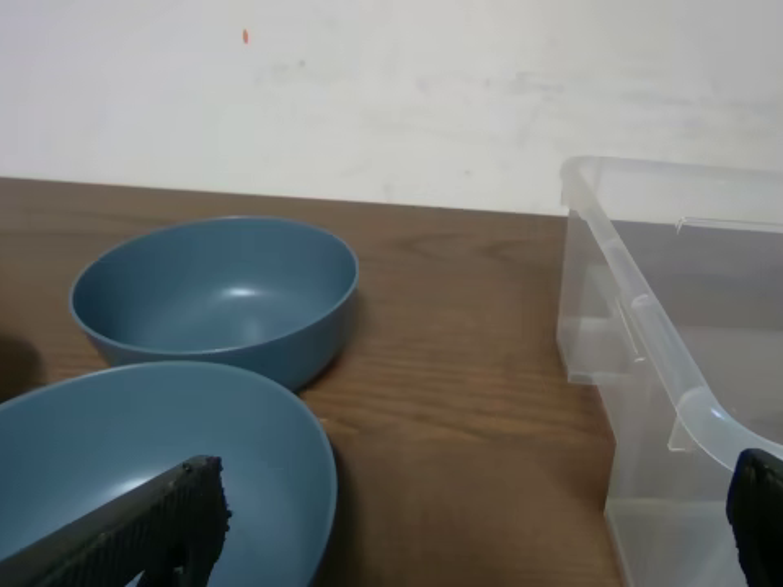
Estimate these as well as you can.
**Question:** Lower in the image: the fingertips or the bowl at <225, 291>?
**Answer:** The fingertips

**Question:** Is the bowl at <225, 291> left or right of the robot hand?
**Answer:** Left

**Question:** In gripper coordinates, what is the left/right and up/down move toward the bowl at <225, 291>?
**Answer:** 19.1 cm to the left, 10.7 cm down

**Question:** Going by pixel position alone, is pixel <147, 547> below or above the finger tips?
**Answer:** Below

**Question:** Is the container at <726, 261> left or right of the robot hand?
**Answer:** Right

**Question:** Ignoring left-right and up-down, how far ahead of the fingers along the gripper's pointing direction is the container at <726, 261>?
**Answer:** 30.6 cm

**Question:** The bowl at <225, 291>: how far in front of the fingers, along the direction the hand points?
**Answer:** 30.1 cm

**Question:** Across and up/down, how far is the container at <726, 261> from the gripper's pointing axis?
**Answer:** 19.8 cm to the right, 8.4 cm down

